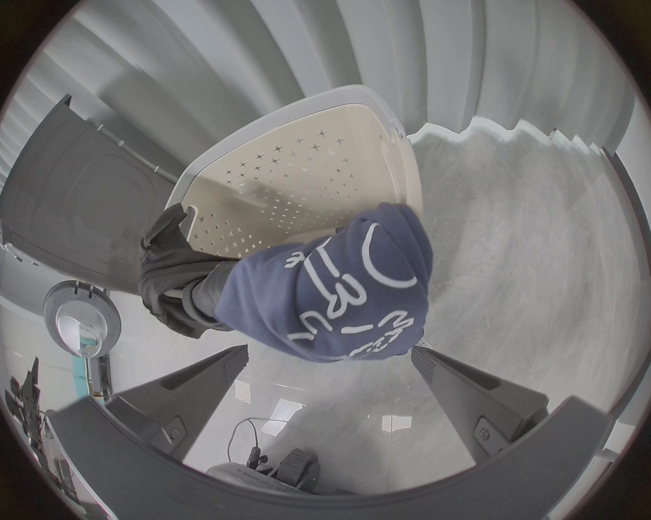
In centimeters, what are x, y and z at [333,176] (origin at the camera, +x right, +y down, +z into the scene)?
(1.5, -16.0, 31.8)

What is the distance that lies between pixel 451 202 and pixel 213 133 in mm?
778

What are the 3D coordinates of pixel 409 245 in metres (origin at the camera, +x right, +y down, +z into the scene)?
(0.037, -0.006, 0.074)

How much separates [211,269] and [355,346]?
22.3 cm

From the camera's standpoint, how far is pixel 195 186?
0.955 feet

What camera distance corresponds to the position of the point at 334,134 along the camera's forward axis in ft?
0.76

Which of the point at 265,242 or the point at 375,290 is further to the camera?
the point at 265,242

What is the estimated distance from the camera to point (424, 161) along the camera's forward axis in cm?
48.4

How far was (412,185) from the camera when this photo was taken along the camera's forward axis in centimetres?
9.8

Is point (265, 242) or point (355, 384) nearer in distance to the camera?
point (355, 384)

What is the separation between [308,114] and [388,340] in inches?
11.22

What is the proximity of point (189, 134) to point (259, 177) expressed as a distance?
19.06 inches

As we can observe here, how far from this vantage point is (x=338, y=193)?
0.36 metres

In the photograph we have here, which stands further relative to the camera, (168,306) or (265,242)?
(265,242)

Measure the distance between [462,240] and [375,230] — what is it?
1.445 feet

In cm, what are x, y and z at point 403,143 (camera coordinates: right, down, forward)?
(5.8, -8.7, 11.1)

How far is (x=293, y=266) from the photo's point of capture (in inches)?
3.58

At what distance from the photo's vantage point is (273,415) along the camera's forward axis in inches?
15.83

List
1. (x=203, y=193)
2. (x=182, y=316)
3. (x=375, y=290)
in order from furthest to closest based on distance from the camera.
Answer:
(x=203, y=193)
(x=182, y=316)
(x=375, y=290)

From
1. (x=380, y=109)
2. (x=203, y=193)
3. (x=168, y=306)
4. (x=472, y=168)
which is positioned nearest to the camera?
(x=380, y=109)

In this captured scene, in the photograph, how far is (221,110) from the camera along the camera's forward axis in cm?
41.3

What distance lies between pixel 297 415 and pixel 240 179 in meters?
0.60

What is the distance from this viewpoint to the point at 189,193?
0.934 feet
